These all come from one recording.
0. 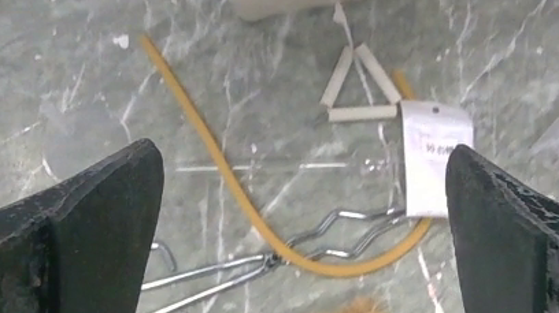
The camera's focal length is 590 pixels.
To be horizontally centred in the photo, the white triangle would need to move left.
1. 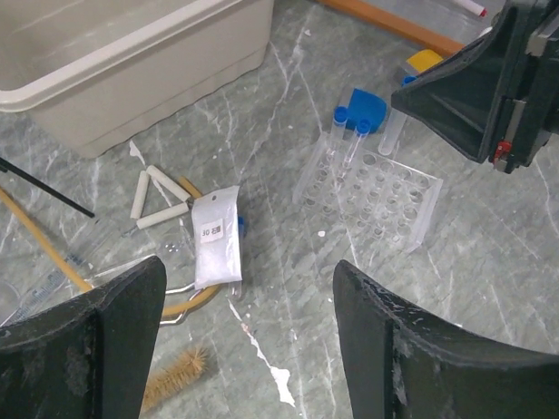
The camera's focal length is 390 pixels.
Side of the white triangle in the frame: left.
